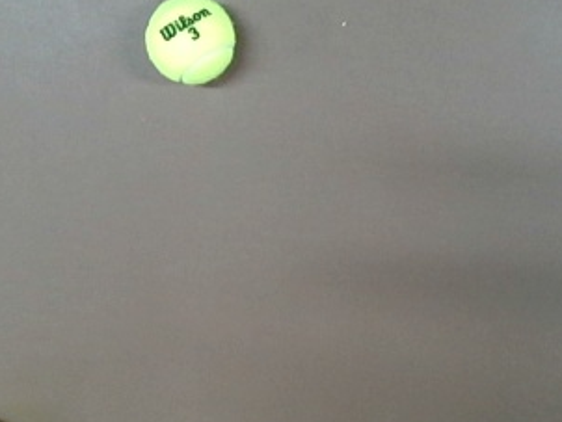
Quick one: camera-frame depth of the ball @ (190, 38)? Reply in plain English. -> 540 mm from the camera.
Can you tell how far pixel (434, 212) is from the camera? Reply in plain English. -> 626 mm from the camera.
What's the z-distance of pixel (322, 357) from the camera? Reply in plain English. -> It's 654 mm away.
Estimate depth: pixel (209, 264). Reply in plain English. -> Somewhere near 637 mm.
